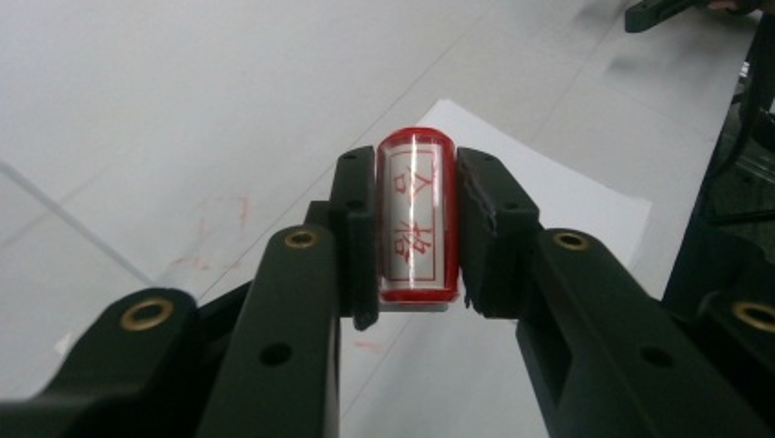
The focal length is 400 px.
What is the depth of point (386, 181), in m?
0.108
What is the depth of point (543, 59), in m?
0.311
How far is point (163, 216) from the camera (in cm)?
22.1
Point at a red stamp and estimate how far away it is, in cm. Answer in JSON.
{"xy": [417, 218], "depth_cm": 10.4}
